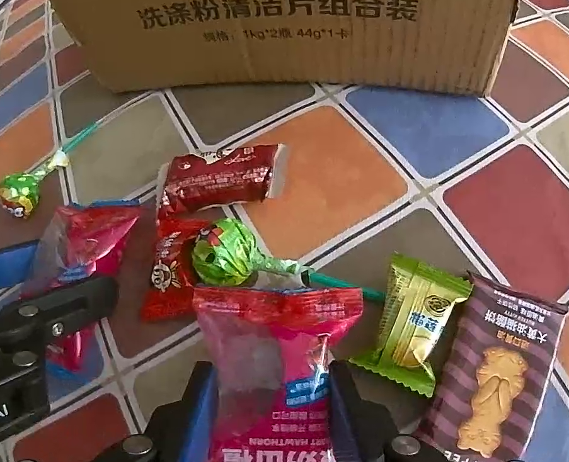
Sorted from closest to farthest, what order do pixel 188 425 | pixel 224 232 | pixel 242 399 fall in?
1. pixel 188 425
2. pixel 242 399
3. pixel 224 232

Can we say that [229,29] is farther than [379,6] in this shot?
Yes

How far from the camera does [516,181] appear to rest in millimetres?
159

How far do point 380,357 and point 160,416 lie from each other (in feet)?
0.24

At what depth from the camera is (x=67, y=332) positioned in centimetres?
11.5

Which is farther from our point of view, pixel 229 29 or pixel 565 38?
pixel 565 38

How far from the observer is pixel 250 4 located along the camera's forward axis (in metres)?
0.16

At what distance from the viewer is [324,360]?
0.11m

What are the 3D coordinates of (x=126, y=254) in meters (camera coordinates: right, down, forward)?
(-0.071, 0.010, 0.166)

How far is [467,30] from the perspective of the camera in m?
0.15

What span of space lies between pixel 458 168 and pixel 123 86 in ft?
0.64

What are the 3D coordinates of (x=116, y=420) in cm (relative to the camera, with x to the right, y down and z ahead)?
(-6.6, 7.4, 13.0)

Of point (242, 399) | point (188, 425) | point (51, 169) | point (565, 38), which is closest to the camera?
point (188, 425)

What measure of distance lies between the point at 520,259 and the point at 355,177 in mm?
81

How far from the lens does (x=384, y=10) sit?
14.9 cm

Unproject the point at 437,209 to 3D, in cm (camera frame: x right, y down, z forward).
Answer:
(6.5, -1.0, 15.7)

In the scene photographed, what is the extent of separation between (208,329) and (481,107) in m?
0.17

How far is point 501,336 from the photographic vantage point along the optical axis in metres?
0.12

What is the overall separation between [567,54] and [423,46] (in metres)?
0.15

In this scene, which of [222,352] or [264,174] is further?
[264,174]

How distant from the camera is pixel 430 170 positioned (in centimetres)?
16.7

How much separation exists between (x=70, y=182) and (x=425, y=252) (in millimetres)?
186

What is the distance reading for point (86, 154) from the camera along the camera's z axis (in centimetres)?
20.4
